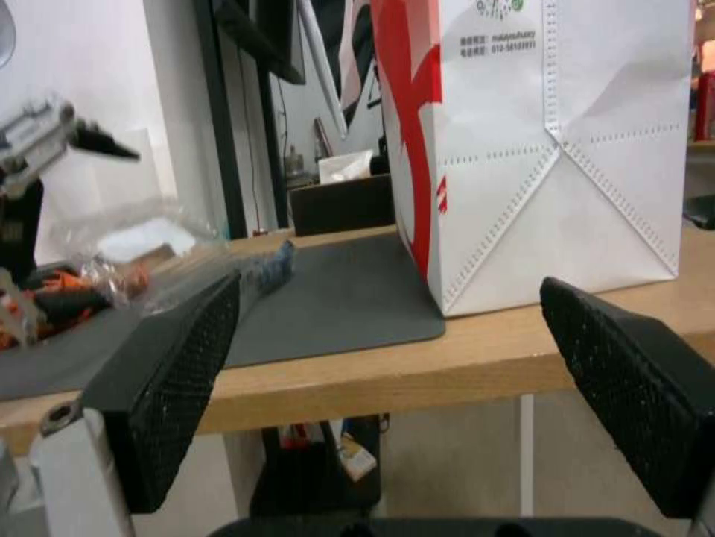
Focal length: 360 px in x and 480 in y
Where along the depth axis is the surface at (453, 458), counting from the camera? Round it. Approx. 127 centimeters.
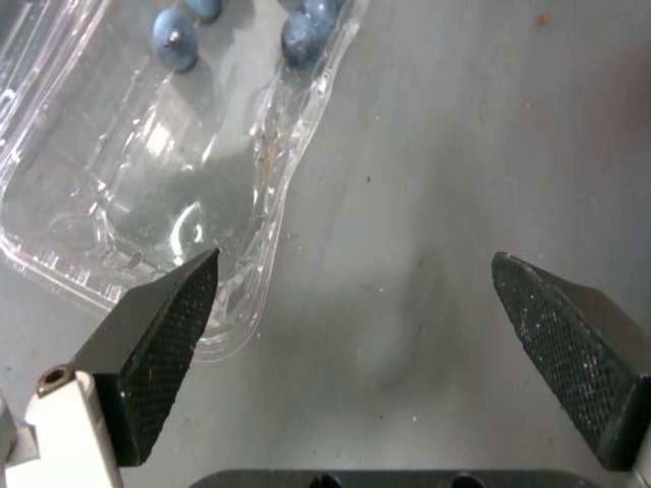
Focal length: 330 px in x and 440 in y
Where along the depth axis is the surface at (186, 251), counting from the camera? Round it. Approx. 15 centimeters.
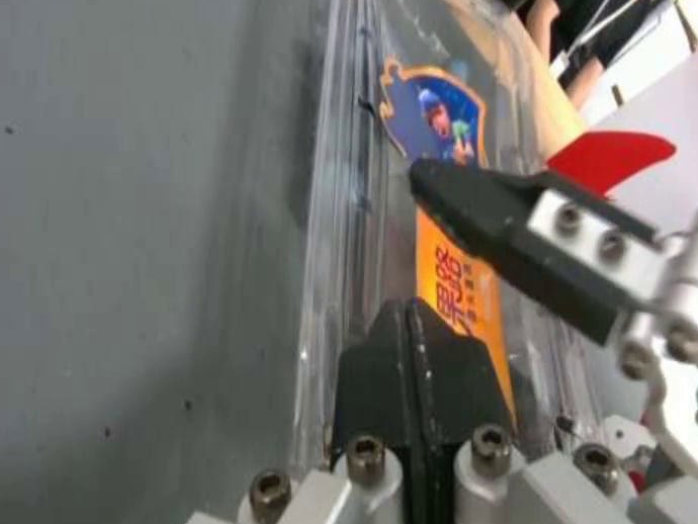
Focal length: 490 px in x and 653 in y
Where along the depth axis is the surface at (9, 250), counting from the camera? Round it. Approx. 10 centimeters.
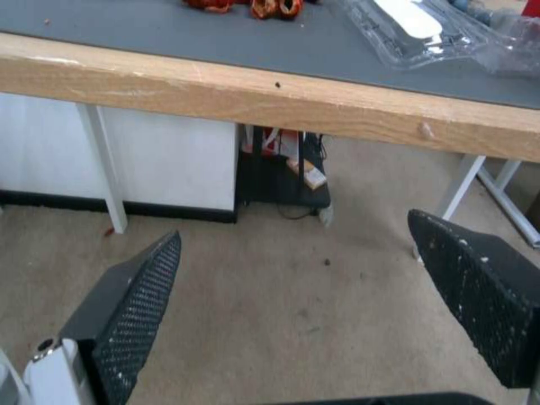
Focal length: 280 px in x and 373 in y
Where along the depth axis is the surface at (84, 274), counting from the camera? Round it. Approx. 97 centimeters.
